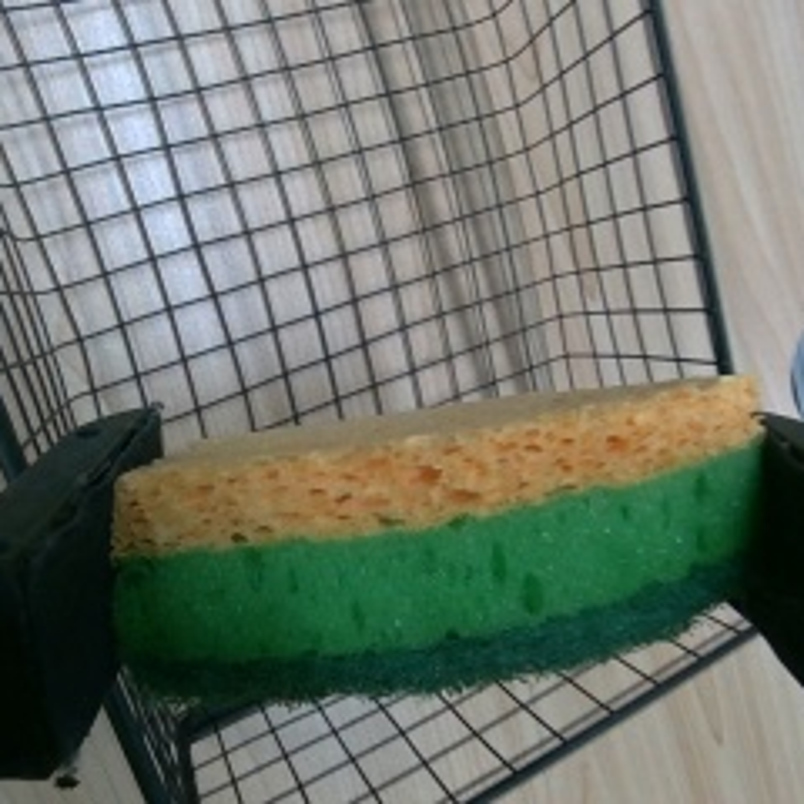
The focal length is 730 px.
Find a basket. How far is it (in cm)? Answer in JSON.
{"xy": [269, 212], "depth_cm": 19.7}
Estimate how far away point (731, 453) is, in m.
0.080
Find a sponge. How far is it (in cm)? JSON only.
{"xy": [400, 517], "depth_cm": 6.7}
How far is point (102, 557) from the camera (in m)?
0.074
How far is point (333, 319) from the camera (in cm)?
20.5
